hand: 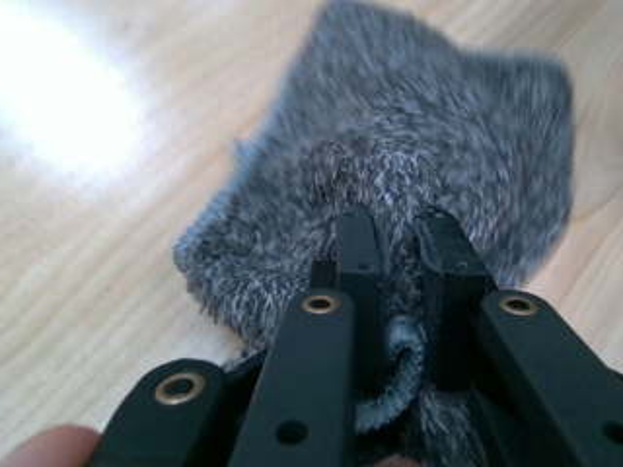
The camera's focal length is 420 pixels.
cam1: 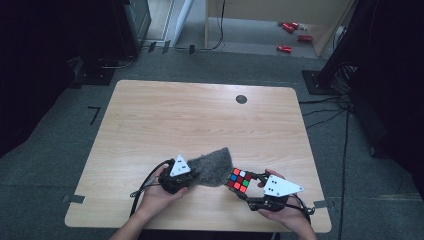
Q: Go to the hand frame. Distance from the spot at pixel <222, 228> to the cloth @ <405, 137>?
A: around 67 mm
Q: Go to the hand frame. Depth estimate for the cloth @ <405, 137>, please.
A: around 141 mm
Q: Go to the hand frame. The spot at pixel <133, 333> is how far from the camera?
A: around 132 mm
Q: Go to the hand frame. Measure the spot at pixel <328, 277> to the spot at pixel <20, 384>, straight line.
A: around 98 mm
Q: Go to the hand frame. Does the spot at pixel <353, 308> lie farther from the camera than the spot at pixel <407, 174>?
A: no
